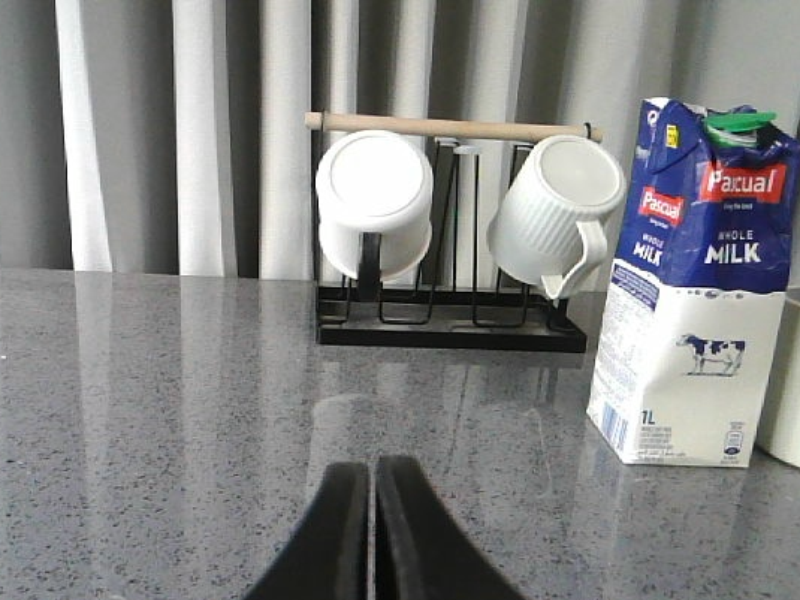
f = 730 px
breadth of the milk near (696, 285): 10.0 cm
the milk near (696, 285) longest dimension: 20.0 cm
